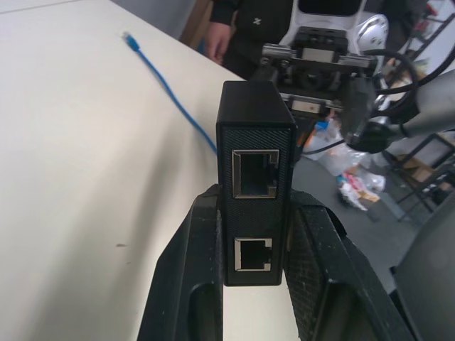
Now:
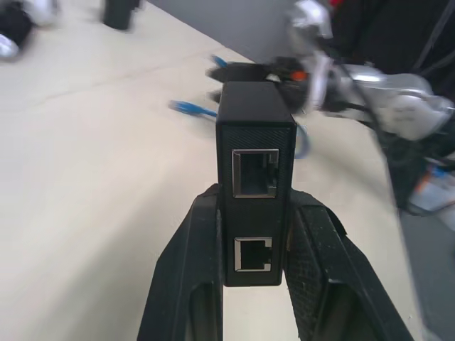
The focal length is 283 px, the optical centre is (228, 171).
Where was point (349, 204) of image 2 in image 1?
hidden
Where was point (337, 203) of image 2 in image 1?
hidden
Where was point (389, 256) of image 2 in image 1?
hidden
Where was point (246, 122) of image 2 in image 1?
on the gripper
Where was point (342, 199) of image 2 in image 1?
hidden
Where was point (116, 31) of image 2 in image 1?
out of view
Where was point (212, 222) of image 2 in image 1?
on the gripper
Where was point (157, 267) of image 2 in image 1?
on the gripper
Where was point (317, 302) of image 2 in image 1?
on the gripper
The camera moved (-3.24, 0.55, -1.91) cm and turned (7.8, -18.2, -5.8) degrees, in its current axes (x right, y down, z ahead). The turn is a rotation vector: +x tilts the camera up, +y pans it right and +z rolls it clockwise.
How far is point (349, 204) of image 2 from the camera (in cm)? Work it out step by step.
In image 1: hidden, so can't triangulate
Depth ≈ 37.1 cm
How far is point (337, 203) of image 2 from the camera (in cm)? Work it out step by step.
In image 1: hidden, so can't triangulate
Depth ≈ 35.9 cm
